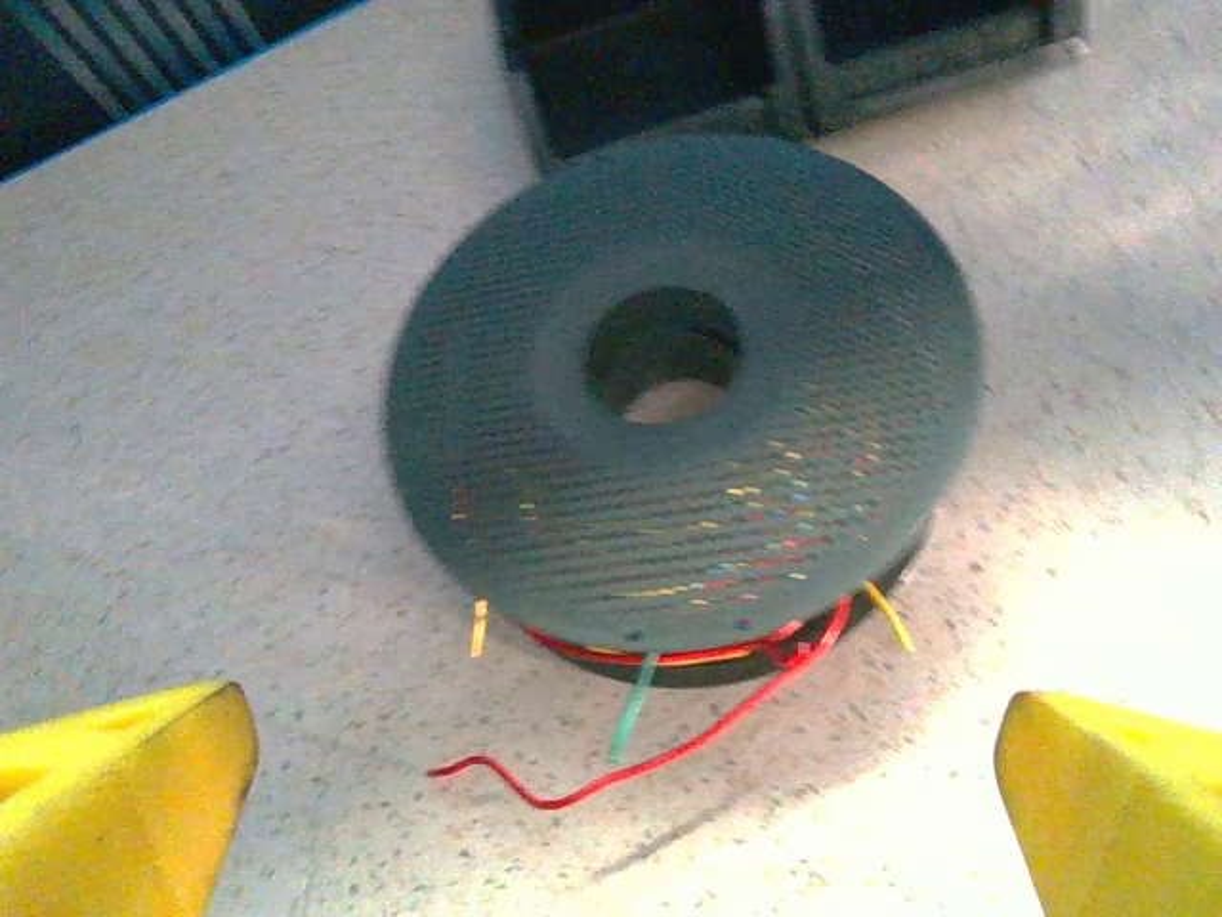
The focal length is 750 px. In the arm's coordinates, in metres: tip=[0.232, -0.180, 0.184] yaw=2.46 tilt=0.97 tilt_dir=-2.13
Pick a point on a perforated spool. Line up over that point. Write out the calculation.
Perforated spool: at (707, 530)
Spot straight below the gripper: (716, 805)
Error right in the picture ≈ 0.005 m
Error up in the picture ≈ 0.070 m
Picture right, in the arm's axes = (cos(yaw), sin(yaw)) = (cos(2.46), sin(2.46)) = (-0.777, 0.630)
Picture up, in the arm's axes = (-sin(yaw), cos(yaw)) = (-0.630, -0.777)
Move = error right · picture right + error up · picture up = 0.005 · (-0.777, 0.630) + 0.070 · (-0.630, -0.777) = (-0.048, -0.051) m
Target = tip + move = (0.232, -0.180) + (-0.048, -0.051) = (0.184, -0.231) m
Length of the move = √((-0.048)² + (-0.051)²) = 0.070 m
Already lined up (within 0.02 m)? 0.070 ≥ 0.02, so no
